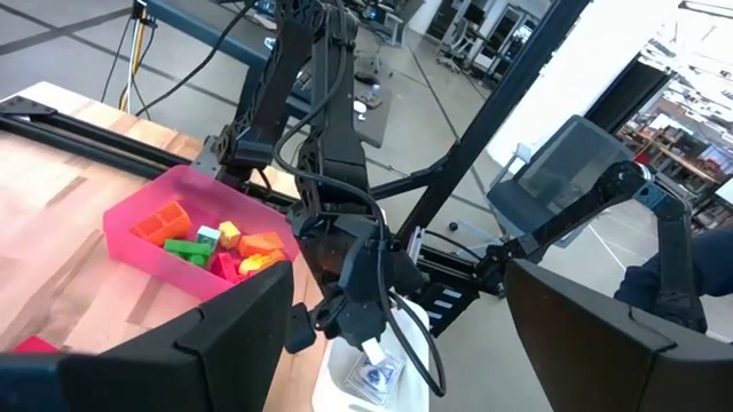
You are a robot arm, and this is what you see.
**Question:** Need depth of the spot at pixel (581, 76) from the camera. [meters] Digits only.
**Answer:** 3.552

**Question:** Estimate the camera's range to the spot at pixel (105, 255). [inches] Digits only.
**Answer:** 20.1

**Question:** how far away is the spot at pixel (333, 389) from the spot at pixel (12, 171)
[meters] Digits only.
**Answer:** 0.569

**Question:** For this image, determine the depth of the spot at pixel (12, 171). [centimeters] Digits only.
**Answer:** 54.5

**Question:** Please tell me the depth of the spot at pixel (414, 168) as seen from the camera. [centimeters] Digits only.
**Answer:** 325.3

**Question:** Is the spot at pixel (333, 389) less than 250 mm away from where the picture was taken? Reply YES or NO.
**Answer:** NO

